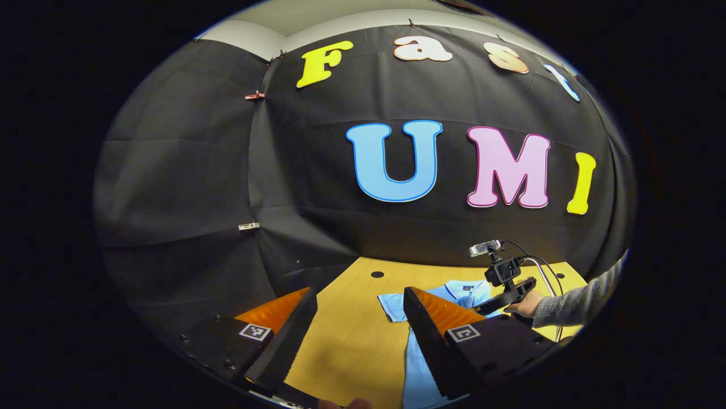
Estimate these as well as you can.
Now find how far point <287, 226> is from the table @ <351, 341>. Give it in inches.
~23.8 in
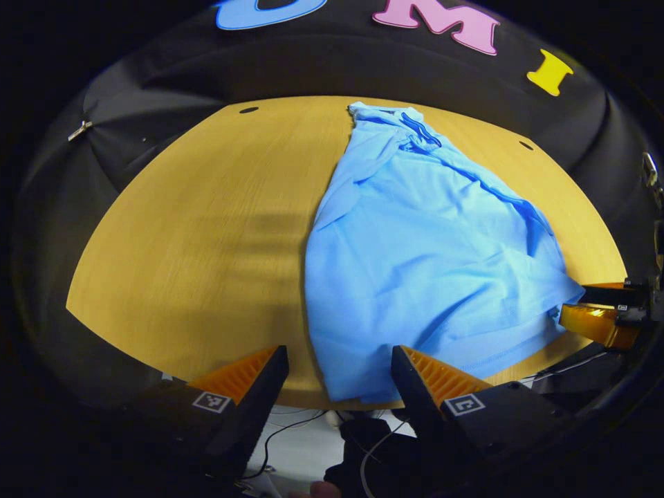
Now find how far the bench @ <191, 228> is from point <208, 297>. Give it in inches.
~3.8 in
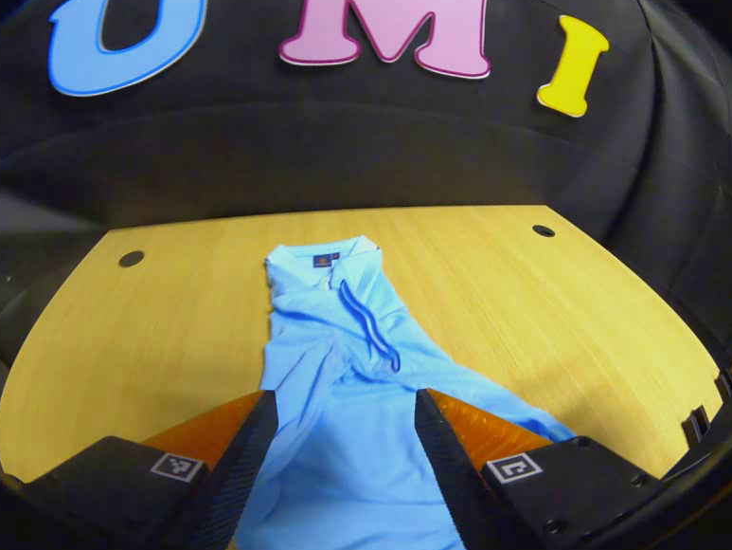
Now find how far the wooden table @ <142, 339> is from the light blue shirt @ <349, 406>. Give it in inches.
~10.3 in
